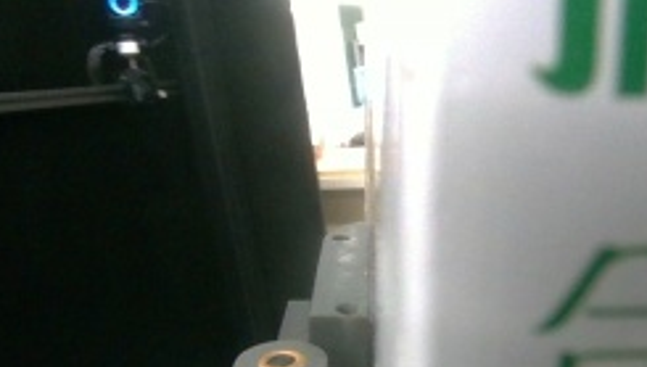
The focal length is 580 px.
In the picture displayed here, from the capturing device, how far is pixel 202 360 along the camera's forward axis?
1584mm

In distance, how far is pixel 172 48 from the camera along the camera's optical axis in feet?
4.96

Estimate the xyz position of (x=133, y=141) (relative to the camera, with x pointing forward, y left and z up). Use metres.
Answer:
(1.464, 0.463, 0.100)

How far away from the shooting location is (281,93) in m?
1.55

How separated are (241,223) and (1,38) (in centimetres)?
67.2

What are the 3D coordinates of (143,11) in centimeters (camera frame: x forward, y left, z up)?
(144.9, 42.5, 40.8)

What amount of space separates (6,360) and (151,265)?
1.265 ft

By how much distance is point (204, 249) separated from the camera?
159.7 cm

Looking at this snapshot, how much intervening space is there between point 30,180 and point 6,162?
5.8 centimetres

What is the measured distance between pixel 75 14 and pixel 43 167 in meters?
0.36

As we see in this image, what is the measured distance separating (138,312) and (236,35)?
0.74 meters

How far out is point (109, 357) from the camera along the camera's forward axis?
1378 millimetres

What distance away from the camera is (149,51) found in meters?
1.46

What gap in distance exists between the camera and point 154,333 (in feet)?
4.85

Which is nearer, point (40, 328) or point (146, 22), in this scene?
point (40, 328)

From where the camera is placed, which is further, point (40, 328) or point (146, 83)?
point (146, 83)

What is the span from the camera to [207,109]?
1.50m

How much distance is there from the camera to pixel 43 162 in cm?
129.4

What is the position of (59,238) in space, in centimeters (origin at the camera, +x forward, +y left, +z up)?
(130.8, 57.9, -12.5)

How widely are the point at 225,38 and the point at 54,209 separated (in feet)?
1.95
